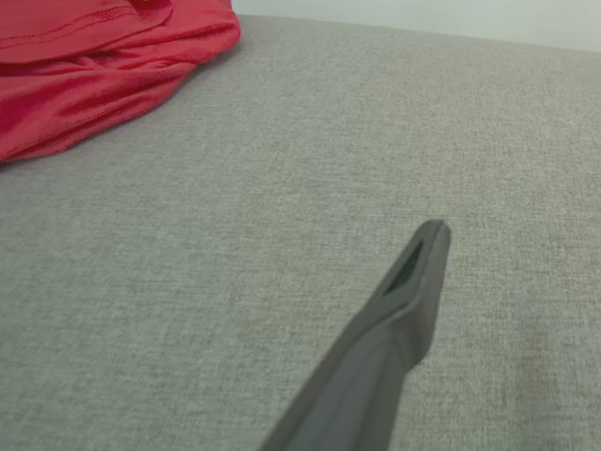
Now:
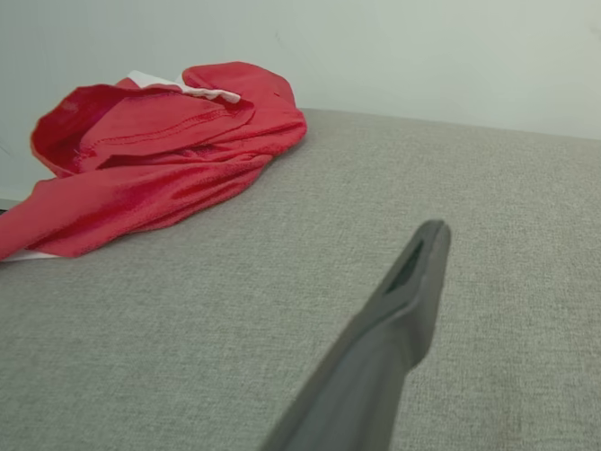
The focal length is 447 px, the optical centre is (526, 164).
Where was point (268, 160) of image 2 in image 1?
[189, 69]
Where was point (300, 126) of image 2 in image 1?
[231, 28]
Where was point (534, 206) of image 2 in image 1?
[521, 123]
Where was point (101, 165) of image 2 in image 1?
out of view
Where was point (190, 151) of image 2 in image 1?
[86, 58]
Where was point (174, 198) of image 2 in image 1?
[59, 115]
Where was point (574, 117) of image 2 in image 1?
[567, 29]
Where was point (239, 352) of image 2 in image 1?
[131, 312]
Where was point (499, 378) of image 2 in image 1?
[478, 339]
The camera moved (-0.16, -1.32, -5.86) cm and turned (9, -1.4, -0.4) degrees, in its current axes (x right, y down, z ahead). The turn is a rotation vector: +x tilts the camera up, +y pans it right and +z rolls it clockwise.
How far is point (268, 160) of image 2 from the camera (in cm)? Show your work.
Match in image 1: (189, 69)
Lens distortion: too large to triangulate
Depth by eye ≈ 33.0 cm
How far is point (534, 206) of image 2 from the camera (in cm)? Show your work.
Match in image 1: (521, 123)
Lens distortion: small
With the camera's turn undone = (521, 123) rotated by (-9, 1.4, 0.4) degrees = (532, 193)
Disparity in y = 193 - 206 = -13 px
Pixels from centre = 193 - 164 = 29 px
Depth = (focal length * move down - pixels from centre * move ahead) / disparity = (447 * (-1.32) - 29 * (-5.86)) / (-13) = (-590.04 - (-169.94)) / (-13) = -420.1 / (-13) = 32.3 cm
